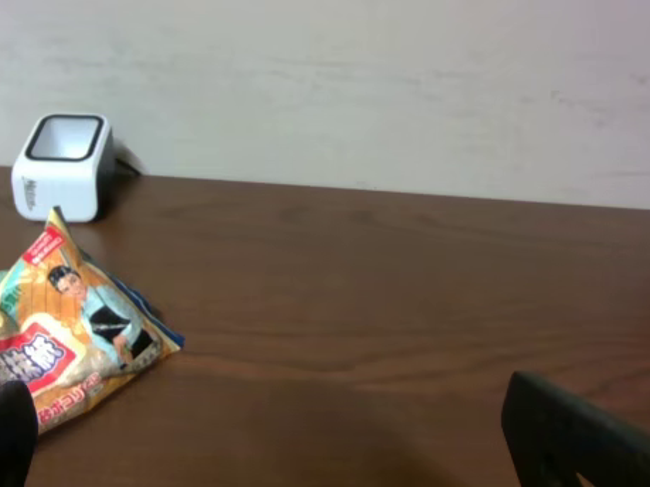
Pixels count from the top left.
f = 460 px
**Want the small white box at [61, 177] closer to the image centre? Push it from which side, left or right?**
Left.

**Where, right or left, would the small white box at [61, 177] be in a top-bottom flipped copy of the picture?**
Left.

